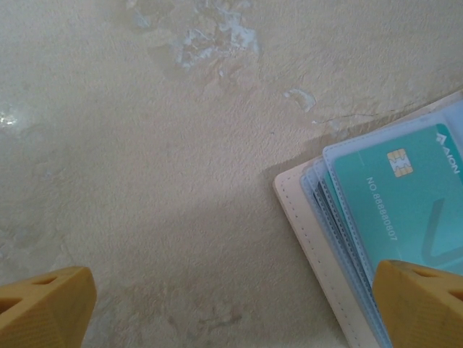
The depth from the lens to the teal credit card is 117mm.
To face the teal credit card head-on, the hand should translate 71mm to the right and 16mm up.
